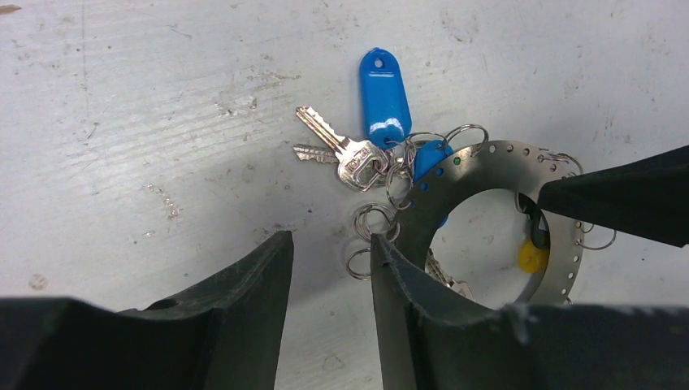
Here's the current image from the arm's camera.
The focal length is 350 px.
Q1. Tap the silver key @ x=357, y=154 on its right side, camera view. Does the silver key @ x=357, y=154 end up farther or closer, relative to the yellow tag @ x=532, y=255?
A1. Farther.

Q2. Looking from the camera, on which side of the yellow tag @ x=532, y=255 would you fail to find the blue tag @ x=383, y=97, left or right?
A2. Right.

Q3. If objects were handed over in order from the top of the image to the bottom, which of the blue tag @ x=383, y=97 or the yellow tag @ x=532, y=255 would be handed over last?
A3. The yellow tag.

